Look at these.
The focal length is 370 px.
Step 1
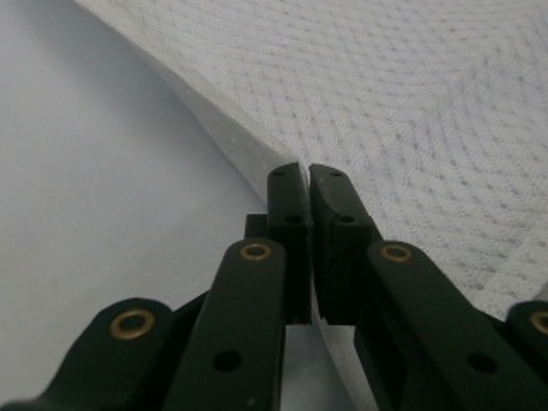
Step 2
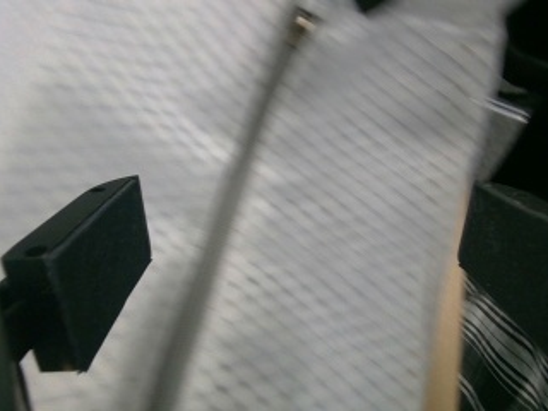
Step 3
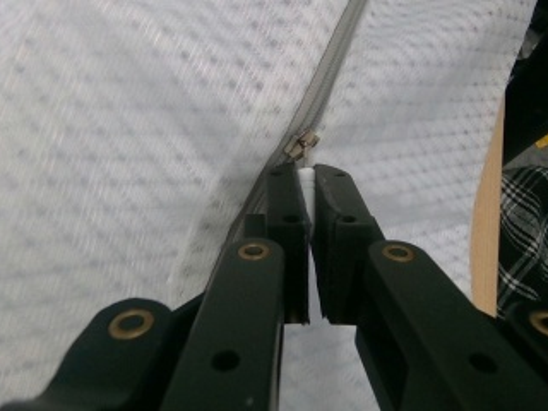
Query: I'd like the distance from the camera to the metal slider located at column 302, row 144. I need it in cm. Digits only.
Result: 14.2
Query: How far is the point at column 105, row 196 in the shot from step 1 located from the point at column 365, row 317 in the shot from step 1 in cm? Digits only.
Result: 9.1
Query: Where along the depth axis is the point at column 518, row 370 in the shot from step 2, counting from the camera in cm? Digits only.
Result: 22.0
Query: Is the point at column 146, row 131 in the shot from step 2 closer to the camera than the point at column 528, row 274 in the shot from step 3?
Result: yep
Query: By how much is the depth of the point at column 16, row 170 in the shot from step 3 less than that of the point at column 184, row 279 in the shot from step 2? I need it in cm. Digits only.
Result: 3.1
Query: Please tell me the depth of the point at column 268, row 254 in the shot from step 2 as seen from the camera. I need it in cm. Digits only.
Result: 15.8
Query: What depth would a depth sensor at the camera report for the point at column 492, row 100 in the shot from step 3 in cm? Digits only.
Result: 17.7
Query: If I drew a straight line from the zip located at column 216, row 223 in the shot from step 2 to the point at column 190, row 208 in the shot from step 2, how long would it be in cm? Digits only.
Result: 1.3
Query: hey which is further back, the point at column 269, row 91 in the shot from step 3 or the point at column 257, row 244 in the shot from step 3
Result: point at column 269, row 91 in the shot from step 3
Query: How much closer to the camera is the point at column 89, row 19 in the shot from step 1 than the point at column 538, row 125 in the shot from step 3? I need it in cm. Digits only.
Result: 21.5
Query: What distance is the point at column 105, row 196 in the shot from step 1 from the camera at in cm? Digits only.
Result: 12.3
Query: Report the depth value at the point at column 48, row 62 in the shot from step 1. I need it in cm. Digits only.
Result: 14.4
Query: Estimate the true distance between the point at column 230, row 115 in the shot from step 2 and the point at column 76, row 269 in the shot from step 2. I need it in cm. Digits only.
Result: 13.3
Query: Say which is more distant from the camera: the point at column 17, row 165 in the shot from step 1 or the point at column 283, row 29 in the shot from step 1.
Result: point at column 283, row 29 in the shot from step 1
